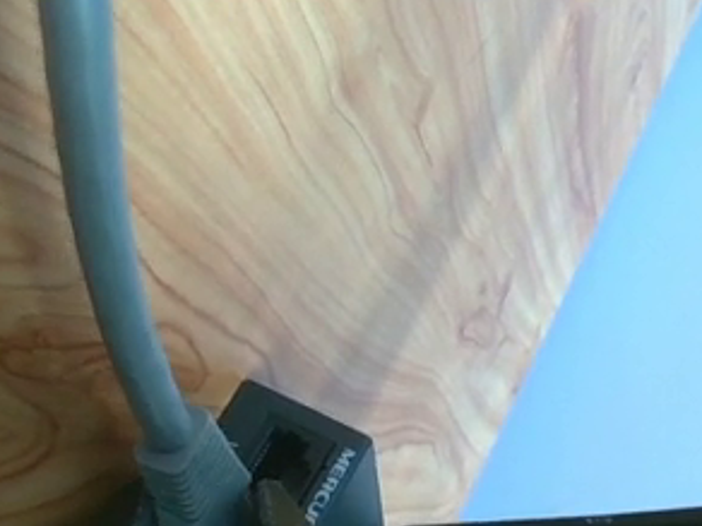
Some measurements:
Q1. Is the spot at (75, 522) less than 30 cm away from where the picture was taken? Yes or no?
A1. yes

Q2. Give the depth of the spot at (174, 395) relative to the camera. In cm, please. Number only.
A2. 11.9

Q3. distance the spot at (611, 217) and the spot at (227, 42)
In cm, please. Number only.
A3. 44.3

Q4. How far off is the spot at (114, 462) from the spot at (609, 34), in cm? Number only.
A4. 25.6

Q5. Could you estimate how far the spot at (227, 42) is from the camera, in cm? Number only.
A5. 12.2

Q6. I want the one farther from the camera, the spot at (609, 34) or the spot at (8, 289).
A6. spot at (609, 34)

Q7. Would the spot at (611, 217) be farther from the viewpoint than the spot at (114, 462)? Yes or no?
A7. yes

Q8. What is the distance between the spot at (75, 522) and the spot at (174, 395), measured point to point, in cm? Number only.
A8. 2.8

